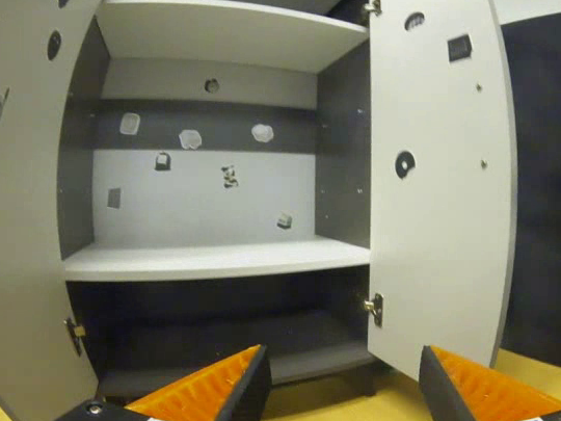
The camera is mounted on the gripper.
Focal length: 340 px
d(the surface at [480, 303], the surface at [495, 125]) (metres) = 0.212
dist the surface at [447, 312] to the surface at [82, 86] (metres) = 0.651
deeper object, the surface at [358, 50] vs the surface at [163, 109] = surface at [163, 109]
